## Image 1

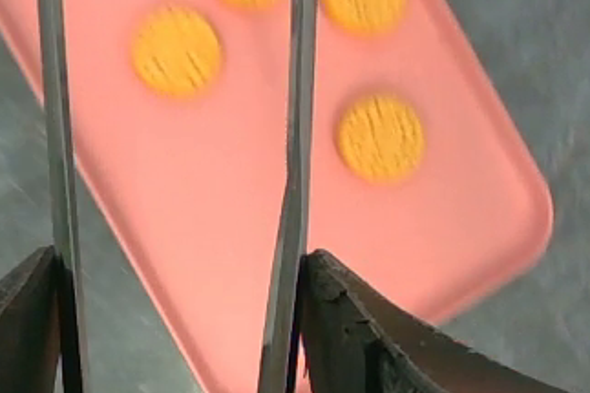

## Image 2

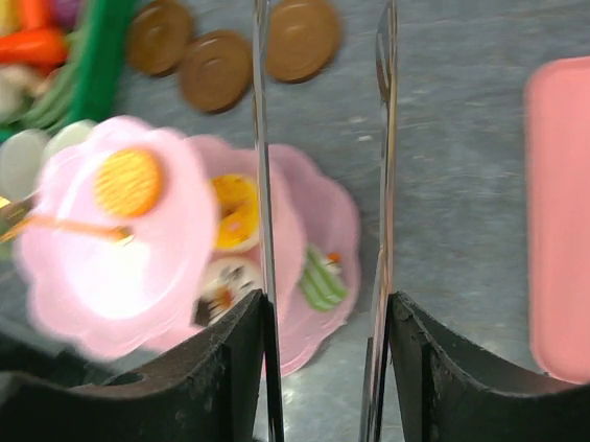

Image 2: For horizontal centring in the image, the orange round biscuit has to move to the right.
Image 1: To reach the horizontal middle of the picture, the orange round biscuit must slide right.
